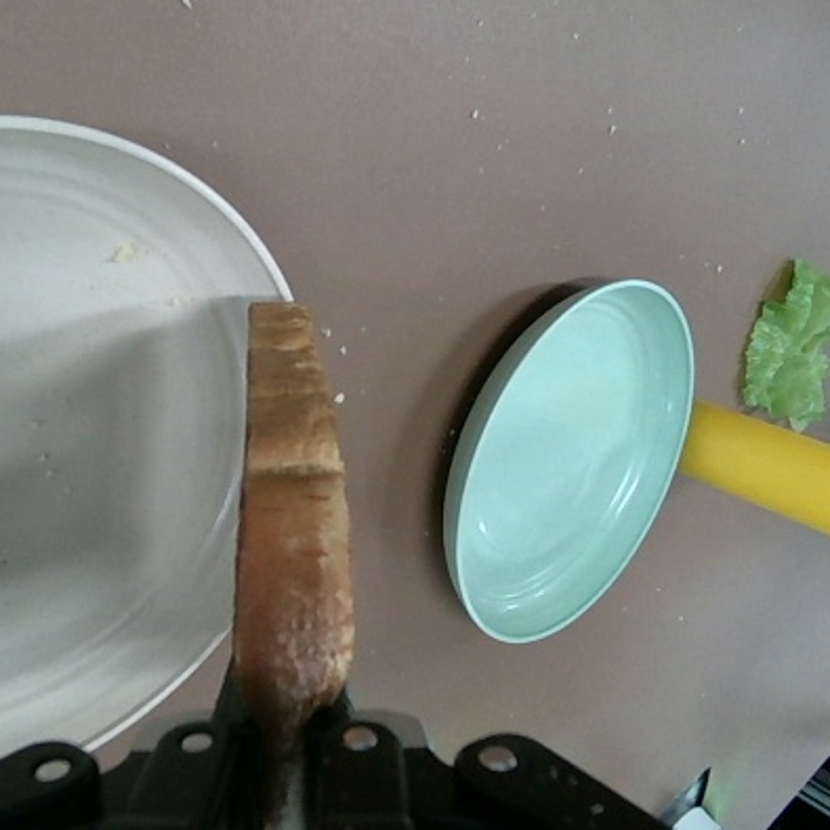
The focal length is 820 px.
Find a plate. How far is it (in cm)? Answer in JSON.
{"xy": [574, 429], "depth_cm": 45.2}
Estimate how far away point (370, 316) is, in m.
0.330
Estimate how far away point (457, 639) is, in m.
0.444
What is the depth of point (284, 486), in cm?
13.1
